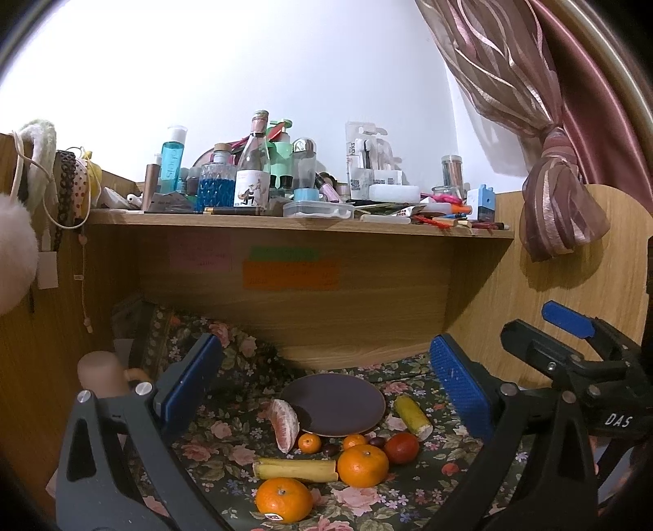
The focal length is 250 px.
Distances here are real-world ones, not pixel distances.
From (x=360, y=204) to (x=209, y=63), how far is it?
1.761ft

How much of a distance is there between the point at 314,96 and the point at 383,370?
67.1 cm

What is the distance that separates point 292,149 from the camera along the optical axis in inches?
16.05

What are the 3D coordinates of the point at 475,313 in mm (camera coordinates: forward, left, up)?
(503, -345, -114)

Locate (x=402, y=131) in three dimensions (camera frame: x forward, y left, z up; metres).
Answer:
(0.557, -0.194, 0.337)

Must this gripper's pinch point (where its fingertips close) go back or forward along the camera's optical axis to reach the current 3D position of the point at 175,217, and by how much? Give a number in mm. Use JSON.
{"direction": "forward", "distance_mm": 143}

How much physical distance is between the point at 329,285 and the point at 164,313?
0.339 metres

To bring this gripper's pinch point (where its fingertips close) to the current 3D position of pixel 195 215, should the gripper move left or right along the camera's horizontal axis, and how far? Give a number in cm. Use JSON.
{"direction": "left", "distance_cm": 16.2}

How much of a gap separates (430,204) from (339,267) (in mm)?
237

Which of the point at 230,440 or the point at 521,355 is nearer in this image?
the point at 521,355

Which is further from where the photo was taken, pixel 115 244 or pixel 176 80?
pixel 176 80

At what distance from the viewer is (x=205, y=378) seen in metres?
0.080

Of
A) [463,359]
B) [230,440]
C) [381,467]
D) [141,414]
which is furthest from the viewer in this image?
[230,440]

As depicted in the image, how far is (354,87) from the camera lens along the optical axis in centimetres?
51.7

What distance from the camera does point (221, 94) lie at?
17.84 inches

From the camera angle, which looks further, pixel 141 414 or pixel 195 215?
pixel 195 215

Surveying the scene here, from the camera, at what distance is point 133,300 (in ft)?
1.367

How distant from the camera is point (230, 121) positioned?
1.537 ft

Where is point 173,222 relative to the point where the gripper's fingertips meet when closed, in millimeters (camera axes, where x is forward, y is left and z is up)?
(144, 194, 87)

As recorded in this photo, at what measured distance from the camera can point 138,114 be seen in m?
0.406

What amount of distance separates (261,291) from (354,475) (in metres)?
0.393

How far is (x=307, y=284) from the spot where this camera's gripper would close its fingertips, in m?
0.406

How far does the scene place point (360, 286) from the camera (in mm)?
560

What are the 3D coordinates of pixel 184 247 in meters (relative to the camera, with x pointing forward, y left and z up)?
(0.469, 0.298, 0.035)

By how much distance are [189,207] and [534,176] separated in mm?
511

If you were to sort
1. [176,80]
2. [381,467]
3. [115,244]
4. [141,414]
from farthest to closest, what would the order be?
[176,80]
[115,244]
[381,467]
[141,414]

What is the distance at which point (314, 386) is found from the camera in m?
0.459
